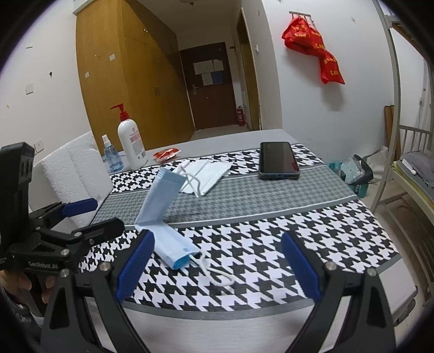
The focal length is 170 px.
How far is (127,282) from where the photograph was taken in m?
0.066

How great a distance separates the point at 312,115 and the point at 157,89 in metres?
1.830

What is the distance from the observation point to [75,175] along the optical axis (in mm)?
232

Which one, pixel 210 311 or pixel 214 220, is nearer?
pixel 210 311

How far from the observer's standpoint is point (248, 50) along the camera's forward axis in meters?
1.932

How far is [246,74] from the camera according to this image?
221.7 centimetres

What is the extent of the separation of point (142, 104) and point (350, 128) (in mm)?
2090

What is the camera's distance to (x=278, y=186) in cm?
26.4

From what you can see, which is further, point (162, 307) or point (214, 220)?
point (214, 220)

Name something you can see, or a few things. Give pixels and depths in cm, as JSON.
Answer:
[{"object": "dark brown door", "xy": [212, 86], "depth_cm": 327.9}, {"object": "tall wooden wardrobe", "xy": [113, 82], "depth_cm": 109.2}]

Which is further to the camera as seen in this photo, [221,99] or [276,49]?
[221,99]

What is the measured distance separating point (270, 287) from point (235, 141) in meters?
0.416

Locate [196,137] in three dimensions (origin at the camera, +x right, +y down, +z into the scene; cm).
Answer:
(-43.1, -95.1, 328.8)

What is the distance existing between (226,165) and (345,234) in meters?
0.262

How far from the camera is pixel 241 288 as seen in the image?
13.8cm

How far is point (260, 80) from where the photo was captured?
1528mm

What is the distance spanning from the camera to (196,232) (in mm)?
213

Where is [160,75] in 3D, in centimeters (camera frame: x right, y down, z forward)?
(-80.1, -154.6, 188.3)
